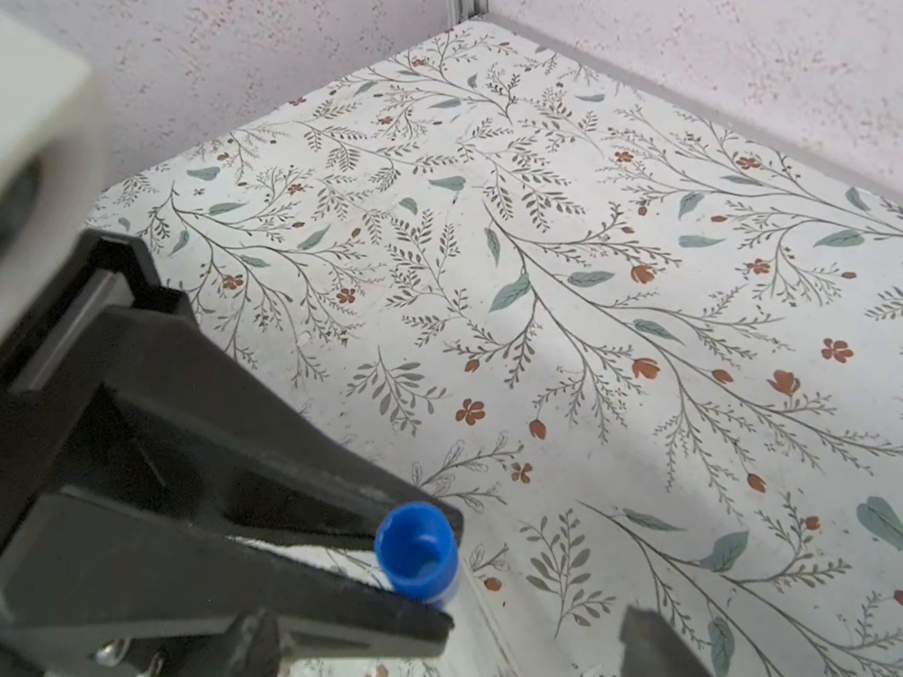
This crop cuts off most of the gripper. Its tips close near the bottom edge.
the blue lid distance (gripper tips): 30 mm.
